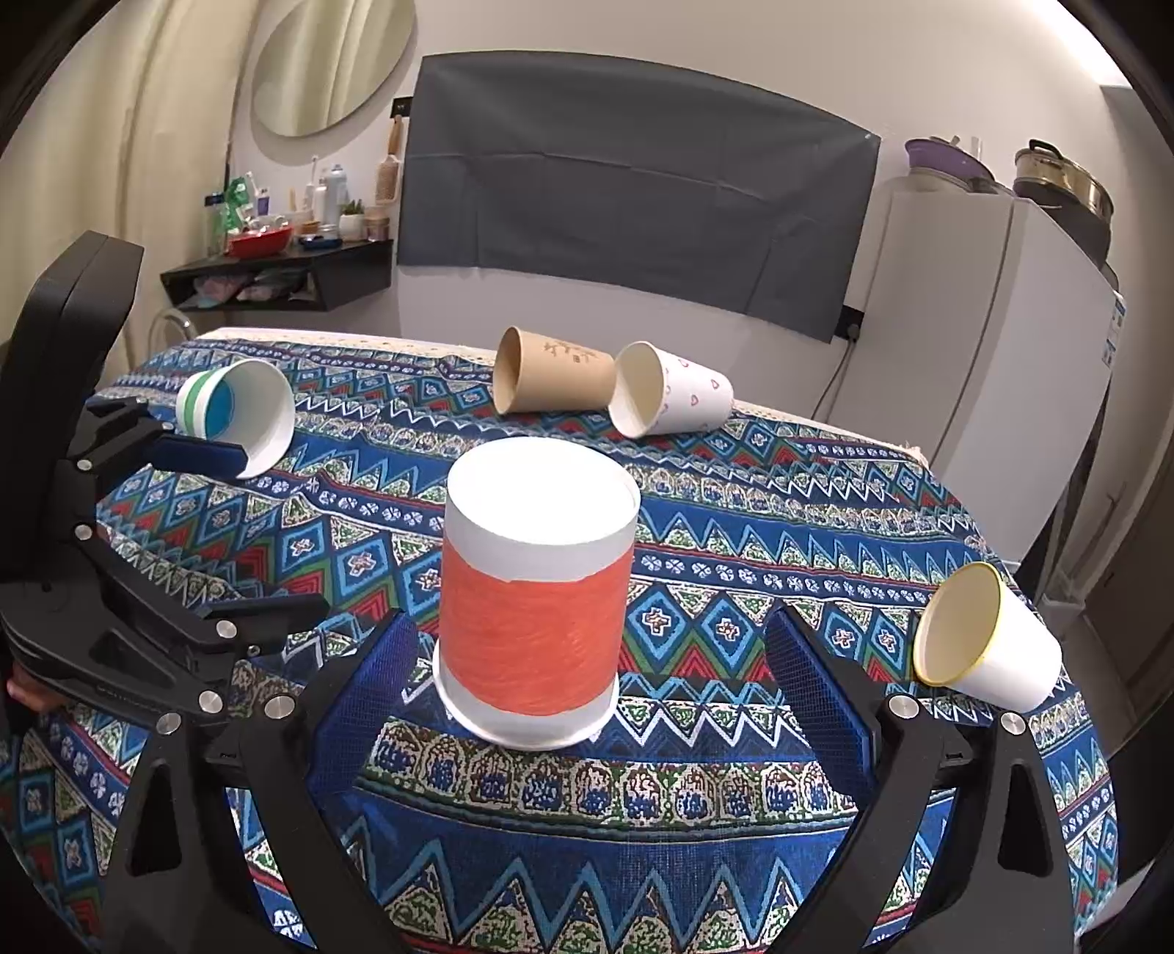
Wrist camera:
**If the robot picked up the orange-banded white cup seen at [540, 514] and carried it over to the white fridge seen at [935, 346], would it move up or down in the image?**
up

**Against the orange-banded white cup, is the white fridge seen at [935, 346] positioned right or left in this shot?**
right

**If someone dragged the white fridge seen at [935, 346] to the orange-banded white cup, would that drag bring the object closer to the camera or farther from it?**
closer

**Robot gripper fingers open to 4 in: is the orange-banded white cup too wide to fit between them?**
No.

